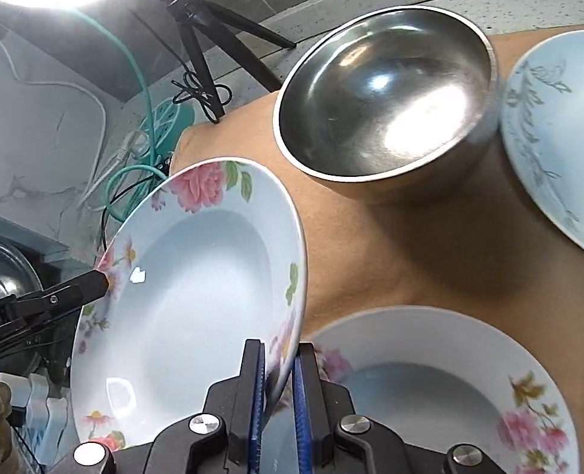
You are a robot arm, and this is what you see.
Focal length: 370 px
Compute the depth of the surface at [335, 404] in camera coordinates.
8.9 cm.
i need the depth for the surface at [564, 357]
15.0 cm.
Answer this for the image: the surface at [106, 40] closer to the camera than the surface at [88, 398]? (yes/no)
No.
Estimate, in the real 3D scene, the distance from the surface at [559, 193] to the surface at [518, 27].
22.0 cm.
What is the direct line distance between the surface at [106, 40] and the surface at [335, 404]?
59.8 cm.
